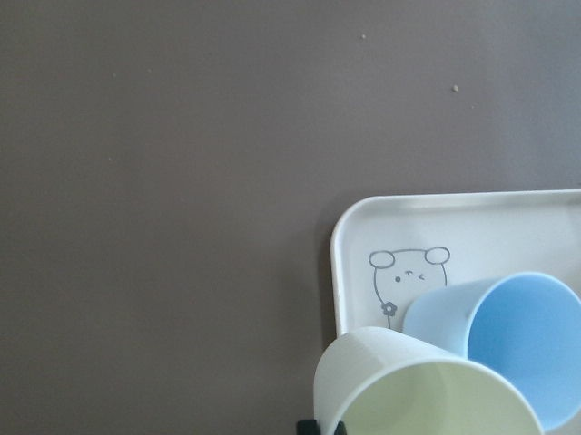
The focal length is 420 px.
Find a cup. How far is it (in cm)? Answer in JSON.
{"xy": [434, 398], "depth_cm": 20.7}
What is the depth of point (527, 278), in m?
0.220
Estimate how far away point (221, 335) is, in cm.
25.6
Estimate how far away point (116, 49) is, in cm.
26.7
